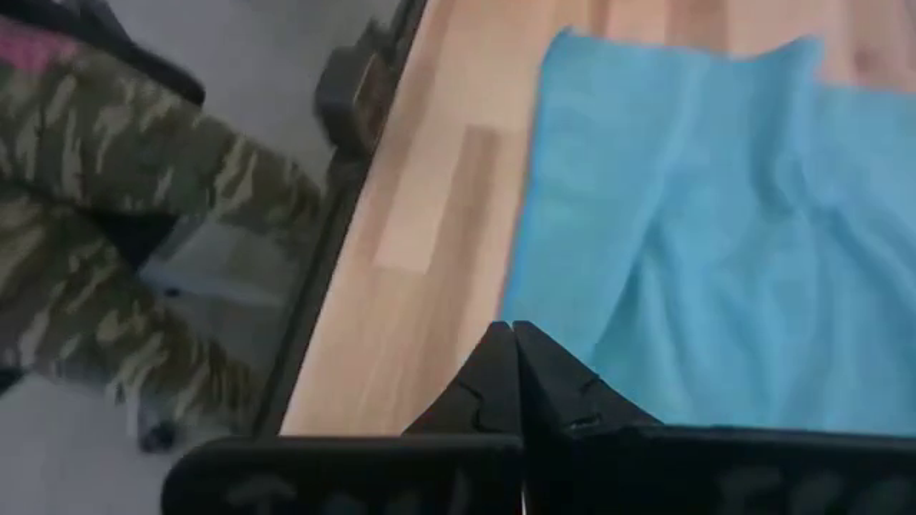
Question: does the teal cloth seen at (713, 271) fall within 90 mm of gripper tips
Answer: No.

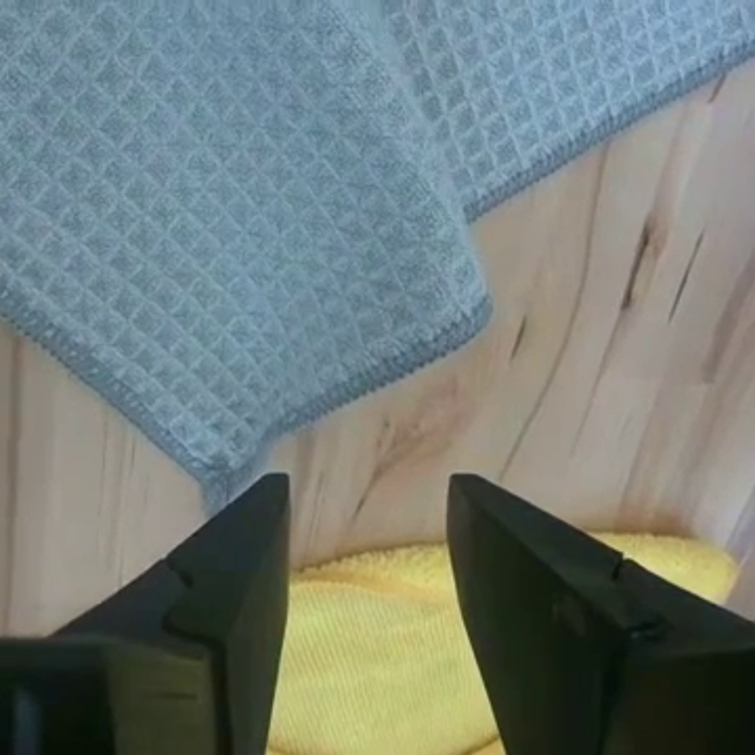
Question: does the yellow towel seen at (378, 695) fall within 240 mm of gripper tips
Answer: Yes.

